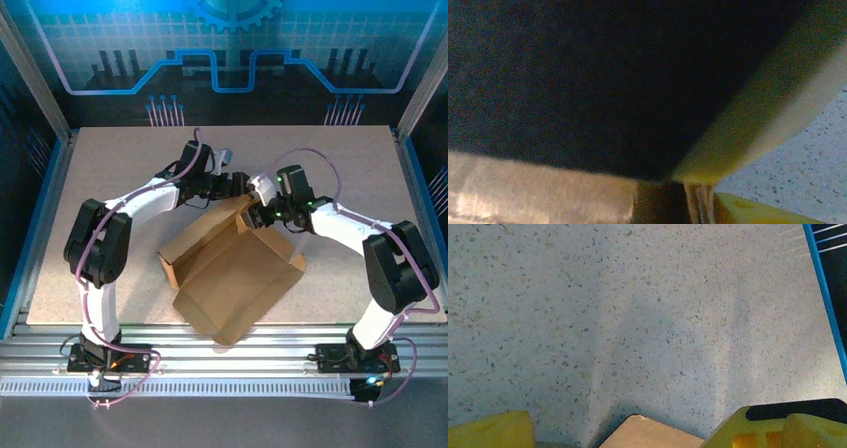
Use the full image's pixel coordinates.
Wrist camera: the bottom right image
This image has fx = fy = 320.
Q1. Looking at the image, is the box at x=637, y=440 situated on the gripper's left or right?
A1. Hmm, left.

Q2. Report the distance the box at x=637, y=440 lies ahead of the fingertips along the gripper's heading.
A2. About 97 millimetres.

